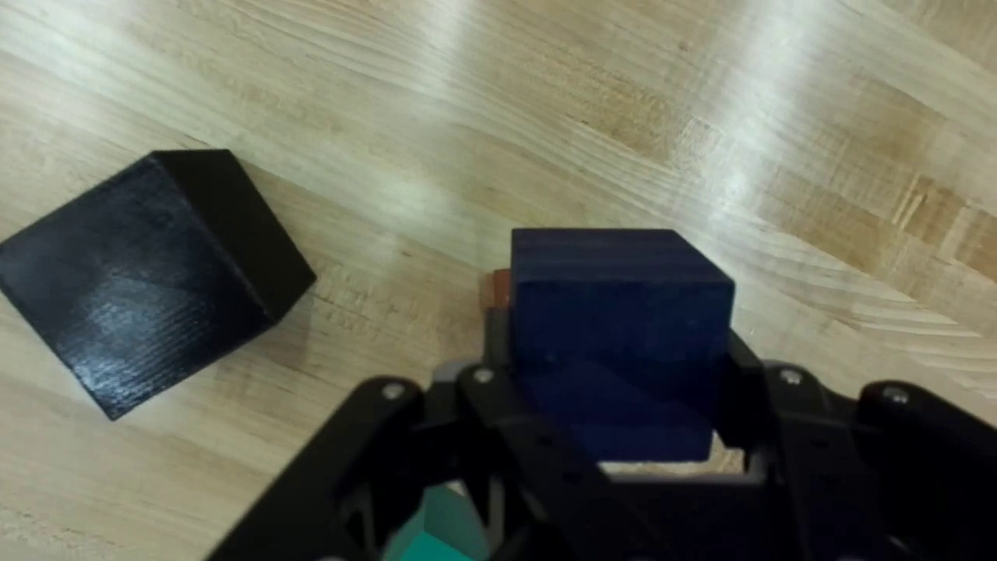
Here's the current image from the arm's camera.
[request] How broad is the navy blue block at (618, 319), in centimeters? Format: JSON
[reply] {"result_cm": 5.2}
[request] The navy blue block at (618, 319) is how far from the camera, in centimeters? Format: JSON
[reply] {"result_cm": 13.2}
